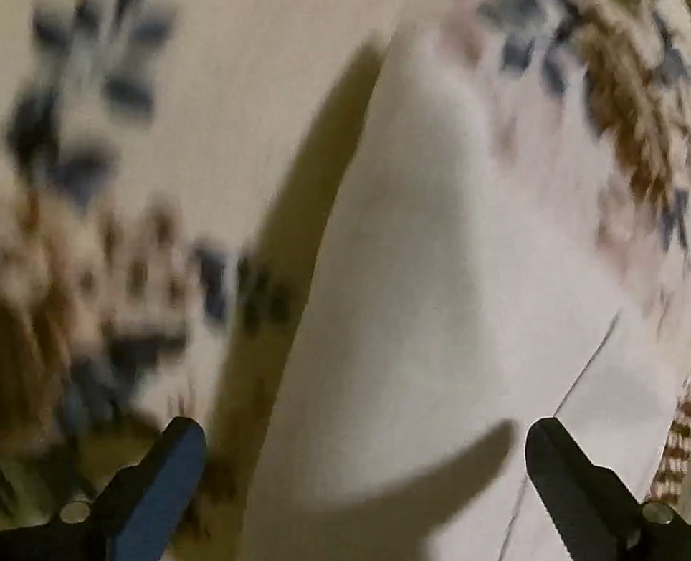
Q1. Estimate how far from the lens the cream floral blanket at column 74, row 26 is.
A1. Approx. 10.0 centimetres.

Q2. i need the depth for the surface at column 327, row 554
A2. Approx. 10.9 centimetres.

